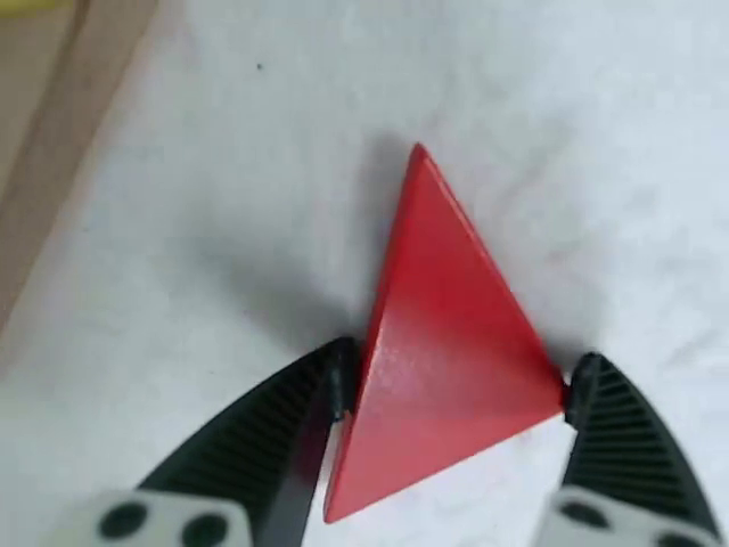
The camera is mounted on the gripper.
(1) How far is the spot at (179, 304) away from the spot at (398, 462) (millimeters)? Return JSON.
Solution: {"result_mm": 63}
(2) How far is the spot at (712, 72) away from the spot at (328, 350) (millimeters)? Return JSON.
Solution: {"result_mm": 90}
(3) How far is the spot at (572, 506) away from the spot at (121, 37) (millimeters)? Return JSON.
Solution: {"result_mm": 103}
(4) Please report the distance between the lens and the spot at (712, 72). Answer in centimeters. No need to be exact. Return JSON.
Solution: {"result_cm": 9}
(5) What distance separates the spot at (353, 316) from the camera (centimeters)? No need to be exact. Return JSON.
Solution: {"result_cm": 11}
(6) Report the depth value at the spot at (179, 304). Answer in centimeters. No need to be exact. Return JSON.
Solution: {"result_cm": 11}
